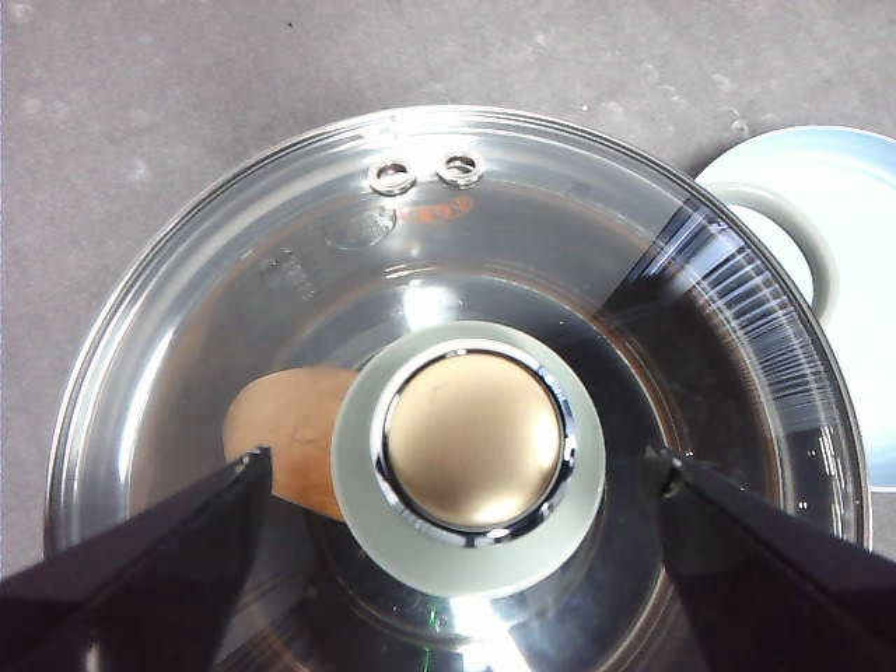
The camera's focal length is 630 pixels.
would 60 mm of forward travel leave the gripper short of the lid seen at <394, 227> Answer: Yes.
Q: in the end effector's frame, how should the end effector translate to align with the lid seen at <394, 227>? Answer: 24 mm left, 27 mm up.
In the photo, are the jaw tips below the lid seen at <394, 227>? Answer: Yes.
